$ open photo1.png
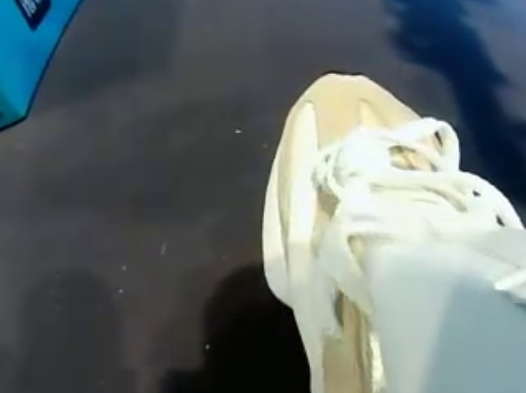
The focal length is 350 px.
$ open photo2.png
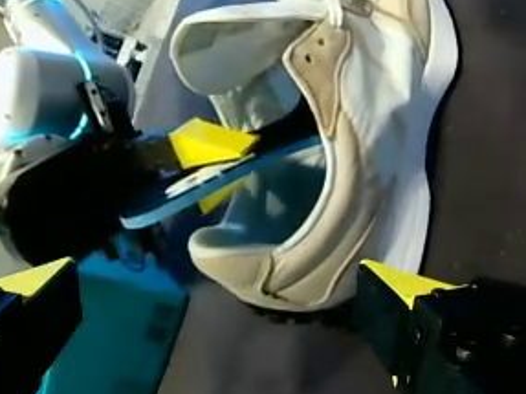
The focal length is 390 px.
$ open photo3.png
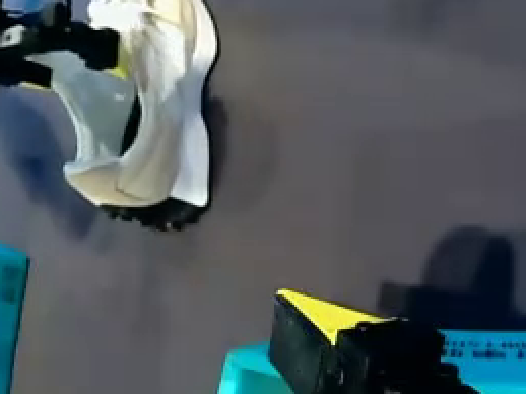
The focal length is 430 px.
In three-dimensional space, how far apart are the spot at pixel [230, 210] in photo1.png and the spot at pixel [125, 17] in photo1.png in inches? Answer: 10.4
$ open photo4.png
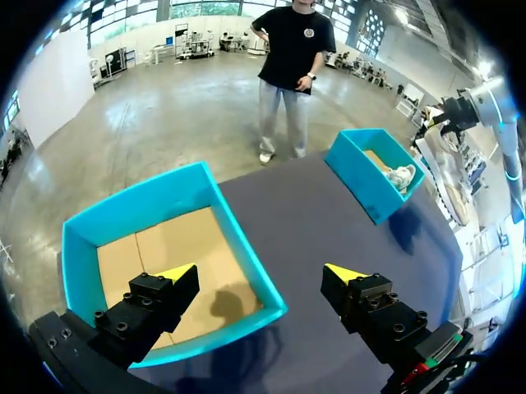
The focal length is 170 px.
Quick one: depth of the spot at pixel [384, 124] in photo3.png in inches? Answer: 12.4
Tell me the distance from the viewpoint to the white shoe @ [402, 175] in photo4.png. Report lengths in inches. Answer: 18.8
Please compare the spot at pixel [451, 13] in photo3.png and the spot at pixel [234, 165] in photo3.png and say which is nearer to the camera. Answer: spot at pixel [451, 13] in photo3.png
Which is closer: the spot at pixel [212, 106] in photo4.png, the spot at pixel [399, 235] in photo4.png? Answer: spot at pixel [399, 235] in photo4.png
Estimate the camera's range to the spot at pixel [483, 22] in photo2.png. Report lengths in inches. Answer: 7.9
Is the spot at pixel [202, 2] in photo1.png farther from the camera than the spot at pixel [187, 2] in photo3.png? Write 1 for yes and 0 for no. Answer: 0
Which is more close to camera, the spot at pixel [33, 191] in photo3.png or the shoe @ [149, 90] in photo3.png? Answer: shoe @ [149, 90] in photo3.png
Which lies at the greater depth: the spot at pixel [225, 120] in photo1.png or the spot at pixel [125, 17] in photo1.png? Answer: spot at pixel [125, 17] in photo1.png
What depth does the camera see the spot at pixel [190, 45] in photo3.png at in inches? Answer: 15.0
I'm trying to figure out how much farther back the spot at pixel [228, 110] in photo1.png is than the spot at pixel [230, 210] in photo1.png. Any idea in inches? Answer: 1.4
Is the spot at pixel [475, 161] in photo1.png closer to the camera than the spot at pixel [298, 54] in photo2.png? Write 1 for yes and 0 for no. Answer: 0
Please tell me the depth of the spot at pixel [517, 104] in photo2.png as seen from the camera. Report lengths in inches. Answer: 6.9
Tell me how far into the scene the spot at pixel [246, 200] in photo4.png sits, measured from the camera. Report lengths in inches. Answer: 17.8
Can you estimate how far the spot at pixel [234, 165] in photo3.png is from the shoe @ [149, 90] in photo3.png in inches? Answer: 3.9
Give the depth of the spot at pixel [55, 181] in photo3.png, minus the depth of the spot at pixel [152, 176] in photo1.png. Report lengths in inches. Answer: 11.5
